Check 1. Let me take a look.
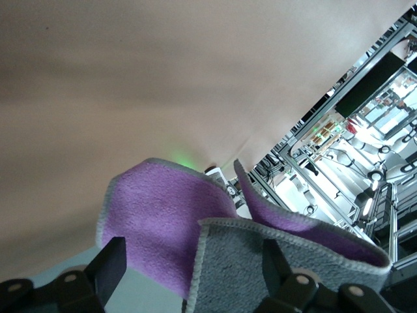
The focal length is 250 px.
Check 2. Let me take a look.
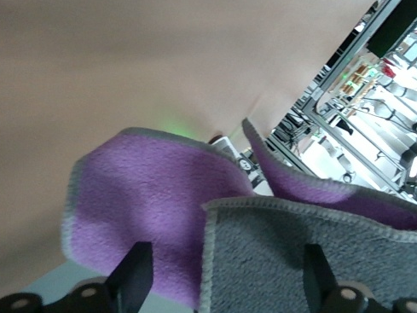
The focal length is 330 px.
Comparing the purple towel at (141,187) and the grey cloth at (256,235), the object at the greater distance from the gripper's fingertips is the purple towel.
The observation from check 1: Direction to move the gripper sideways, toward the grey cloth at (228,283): right.
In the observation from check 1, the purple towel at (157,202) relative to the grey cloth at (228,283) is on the left.
